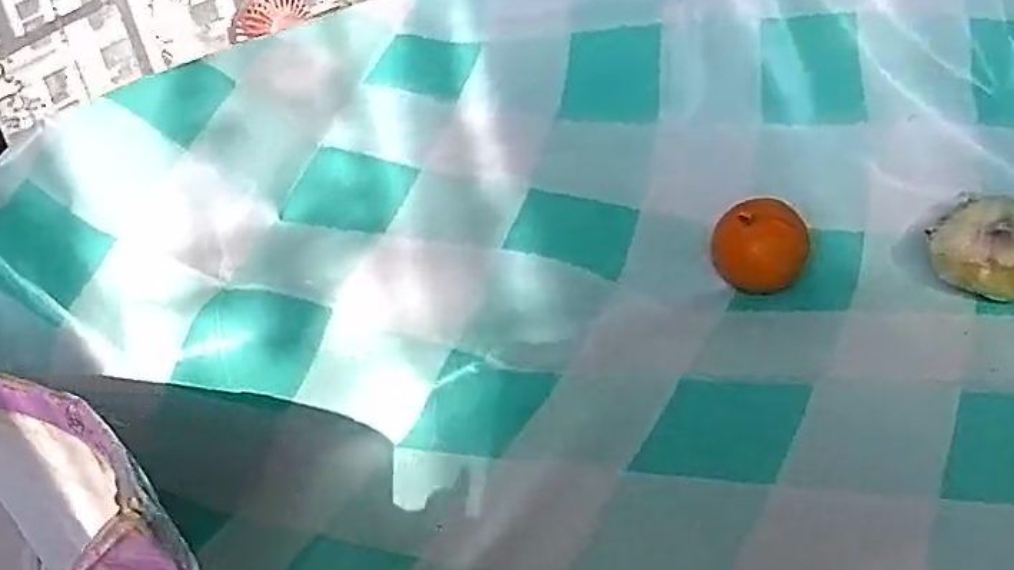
A gripper closing on the orange at x=757, y=247 needs an opening of about 1.8 in.
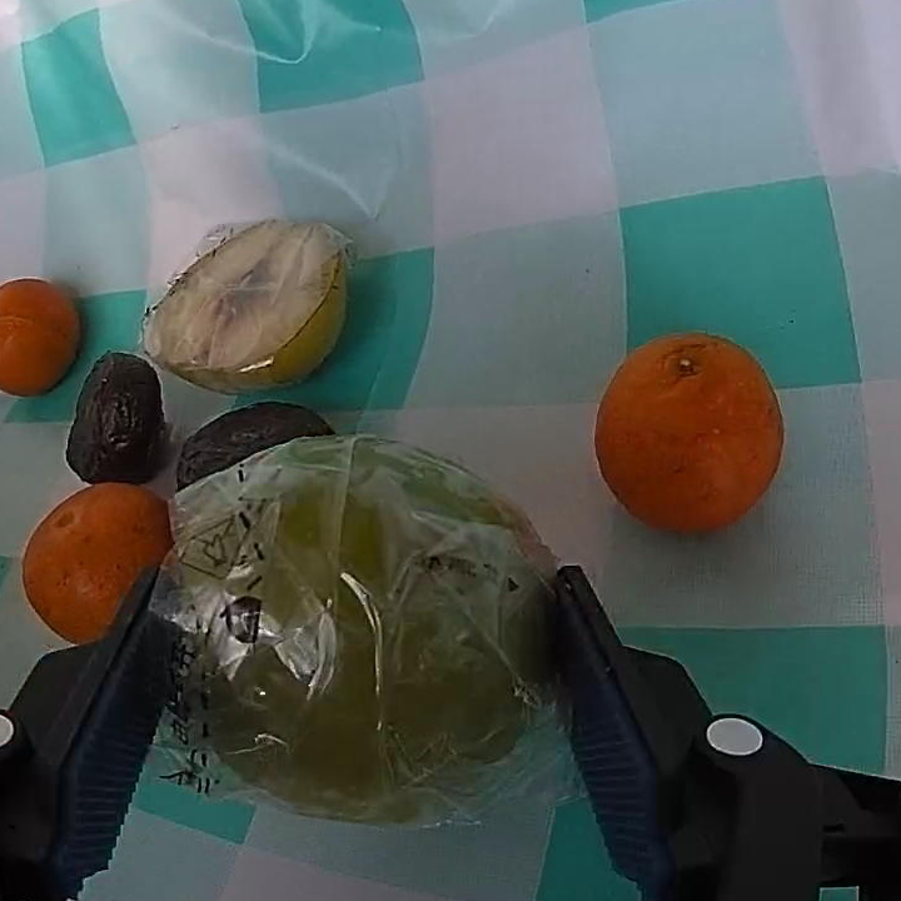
A gripper closing on the green fruit at x=358, y=600 needs an opening of about 1.9 in.
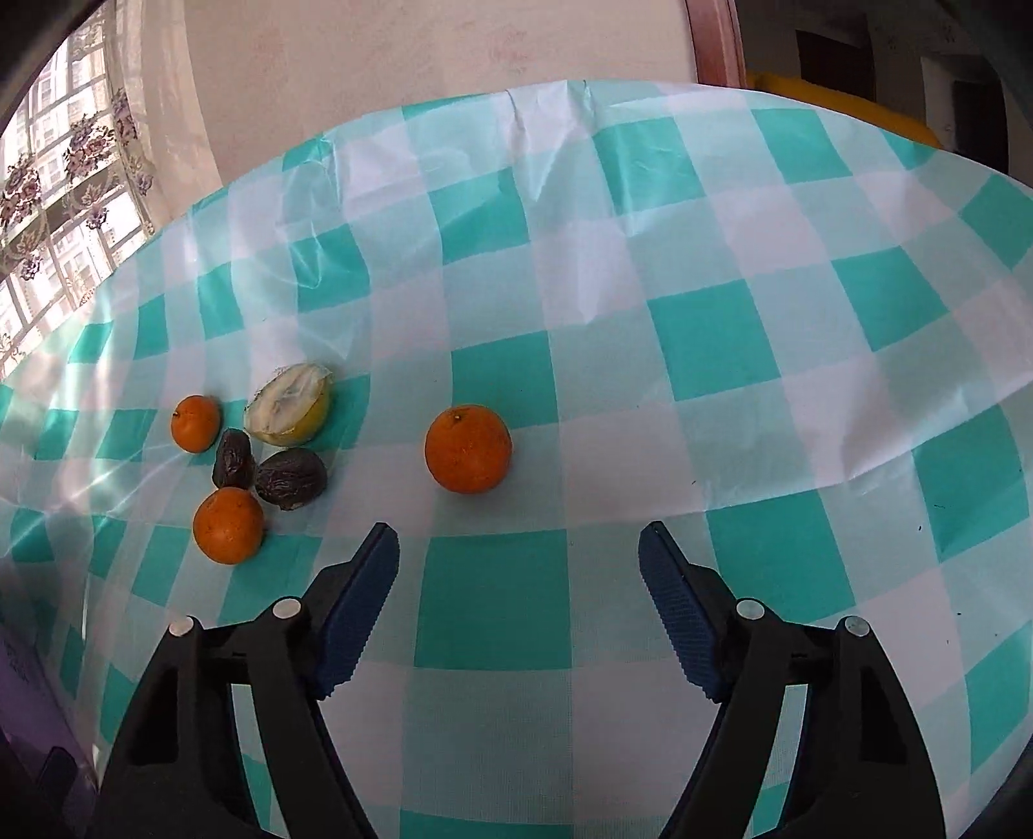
A gripper closing on the large orange at x=468, y=446 needs an opening of about 1.4 in.
